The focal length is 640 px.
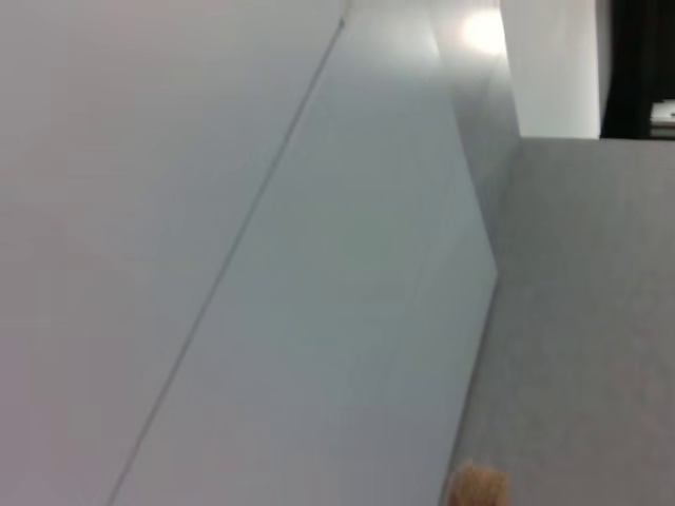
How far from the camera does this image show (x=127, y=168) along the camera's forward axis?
0.387m

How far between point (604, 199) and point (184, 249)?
1048 millimetres

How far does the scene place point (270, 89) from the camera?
0.504 metres

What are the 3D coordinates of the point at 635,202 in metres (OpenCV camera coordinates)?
(0.586, -0.102, 1.247)

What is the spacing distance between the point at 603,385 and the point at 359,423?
1.843 feet

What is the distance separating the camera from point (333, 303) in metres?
0.633

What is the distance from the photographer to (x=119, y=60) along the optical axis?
371 millimetres

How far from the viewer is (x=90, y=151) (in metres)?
0.361

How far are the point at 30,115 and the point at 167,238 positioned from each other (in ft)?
0.408

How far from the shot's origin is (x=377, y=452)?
0.773 m

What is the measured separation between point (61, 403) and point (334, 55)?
14.77 inches

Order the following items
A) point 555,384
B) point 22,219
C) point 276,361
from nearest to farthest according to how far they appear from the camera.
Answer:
1. point 22,219
2. point 276,361
3. point 555,384

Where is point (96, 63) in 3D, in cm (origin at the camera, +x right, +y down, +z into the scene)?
(-12.9, -10.6, 35.8)

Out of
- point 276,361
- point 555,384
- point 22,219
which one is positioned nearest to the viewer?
point 22,219

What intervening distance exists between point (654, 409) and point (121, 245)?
954 mm

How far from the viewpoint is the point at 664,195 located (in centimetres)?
124.0

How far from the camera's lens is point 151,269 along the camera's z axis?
41.9 centimetres

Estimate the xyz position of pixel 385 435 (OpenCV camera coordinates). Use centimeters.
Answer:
(6.8, 22.2, 79.2)

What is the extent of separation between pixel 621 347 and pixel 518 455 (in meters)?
0.262

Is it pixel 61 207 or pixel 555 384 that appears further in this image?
pixel 555 384

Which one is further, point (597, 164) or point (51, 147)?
point (597, 164)

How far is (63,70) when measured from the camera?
1.117 feet
